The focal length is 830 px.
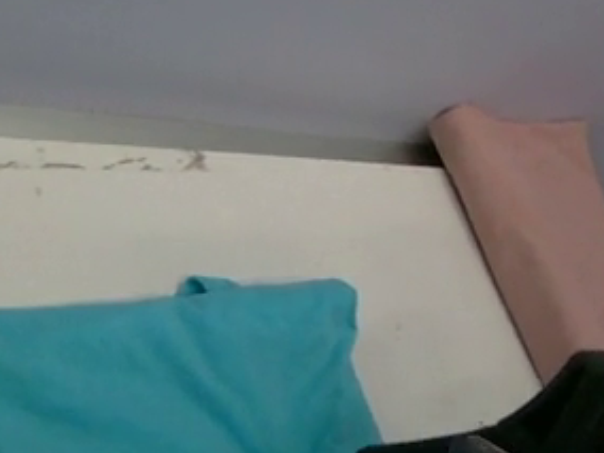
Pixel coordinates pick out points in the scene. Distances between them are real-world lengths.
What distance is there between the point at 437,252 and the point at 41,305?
0.307 metres

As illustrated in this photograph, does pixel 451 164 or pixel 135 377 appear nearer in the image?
pixel 135 377

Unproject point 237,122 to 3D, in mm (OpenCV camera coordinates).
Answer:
(-40, -62, 506)

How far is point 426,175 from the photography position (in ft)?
2.005

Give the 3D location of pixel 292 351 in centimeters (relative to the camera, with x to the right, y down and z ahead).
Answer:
(-0.5, 6.0, 39.5)

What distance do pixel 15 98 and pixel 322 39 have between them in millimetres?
168

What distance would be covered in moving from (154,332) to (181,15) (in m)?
0.151

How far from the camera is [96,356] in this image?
0.326 meters

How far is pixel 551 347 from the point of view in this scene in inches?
22.88

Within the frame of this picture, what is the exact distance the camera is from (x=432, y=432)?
0.478m

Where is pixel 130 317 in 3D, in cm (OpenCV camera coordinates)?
(-7.3, 3.9, 34.5)

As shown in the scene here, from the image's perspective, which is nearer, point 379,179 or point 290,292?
point 290,292

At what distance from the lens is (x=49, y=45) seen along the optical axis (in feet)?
1.235

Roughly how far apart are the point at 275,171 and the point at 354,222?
0.063 metres

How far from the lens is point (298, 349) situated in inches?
15.66

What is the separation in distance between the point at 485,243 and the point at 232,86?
0.237 meters

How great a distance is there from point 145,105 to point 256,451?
199 millimetres

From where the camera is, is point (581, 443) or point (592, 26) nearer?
point (581, 443)

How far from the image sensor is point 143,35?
1.306 feet

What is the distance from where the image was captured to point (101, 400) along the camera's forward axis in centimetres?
32.0

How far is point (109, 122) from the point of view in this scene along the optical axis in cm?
42.8

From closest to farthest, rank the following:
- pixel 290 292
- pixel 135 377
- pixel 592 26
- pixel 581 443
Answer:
pixel 581 443, pixel 135 377, pixel 290 292, pixel 592 26

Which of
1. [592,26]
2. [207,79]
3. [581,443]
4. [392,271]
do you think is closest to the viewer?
[581,443]
